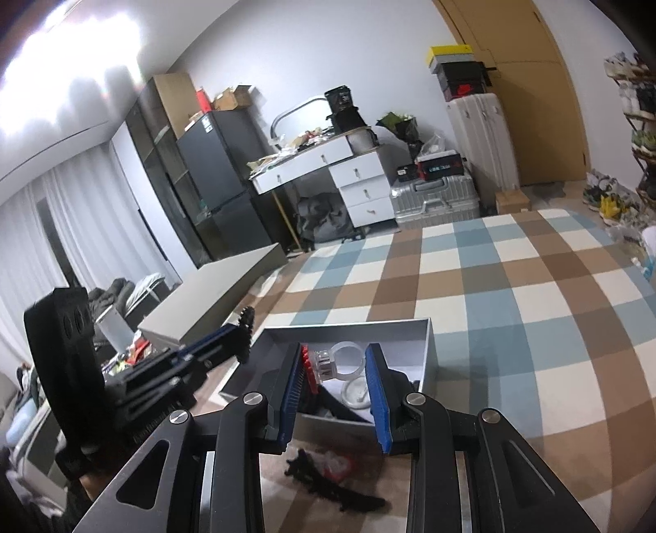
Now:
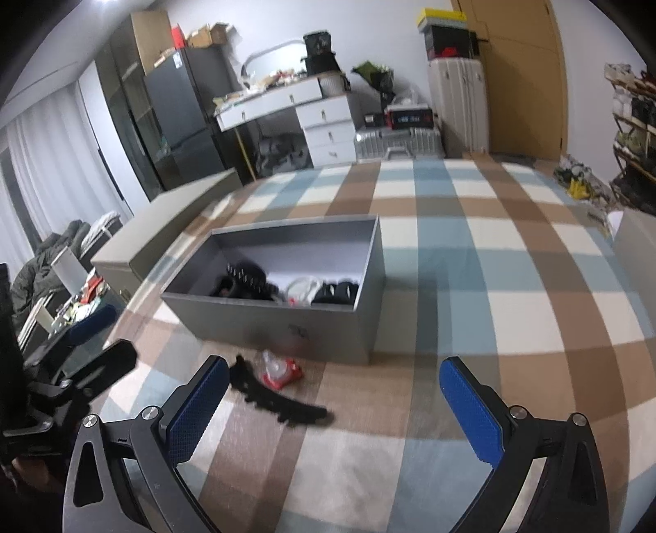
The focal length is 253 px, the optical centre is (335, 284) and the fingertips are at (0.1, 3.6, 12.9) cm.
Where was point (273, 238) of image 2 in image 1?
[327, 336]
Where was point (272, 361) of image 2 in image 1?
[334, 458]
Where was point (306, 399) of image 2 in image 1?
[366, 491]
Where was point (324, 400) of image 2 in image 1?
[382, 491]
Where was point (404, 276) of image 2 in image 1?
[456, 364]
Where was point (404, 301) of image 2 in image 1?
[457, 389]
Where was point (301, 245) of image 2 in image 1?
[355, 343]
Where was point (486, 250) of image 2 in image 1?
[533, 324]
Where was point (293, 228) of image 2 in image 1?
[346, 328]
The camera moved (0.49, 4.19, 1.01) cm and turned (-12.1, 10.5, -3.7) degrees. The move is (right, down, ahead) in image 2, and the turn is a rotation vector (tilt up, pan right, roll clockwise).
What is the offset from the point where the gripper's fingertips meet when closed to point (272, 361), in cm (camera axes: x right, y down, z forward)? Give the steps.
Same point in image 1: (334, 458)
Lens distortion: too large to triangulate
Depth by eye ≈ 17.6 cm
Right of the camera ≈ -4.6 cm
Down from the camera ≈ 5.6 cm
Offset = (right, down, depth) - fingertips = (-4.6, 5.6, 17.6) - (0.1, 3.6, 12.9) = (-4.7, 2.0, 4.7) cm
Would the fingertips close on that exact spot? no
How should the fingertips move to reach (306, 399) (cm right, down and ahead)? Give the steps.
Same point in image 1: (366, 491)
Lens distortion: too large to triangulate
Depth by eye ≈ 16.5 cm
Right of the camera ≈ -2.1 cm
Down from the camera ≈ 8.1 cm
Offset = (right, down, depth) - fingertips = (-2.1, 8.1, 16.5) - (0.1, 3.6, 12.9) = (-2.2, 4.5, 3.6) cm
Would the fingertips close on that exact spot? no
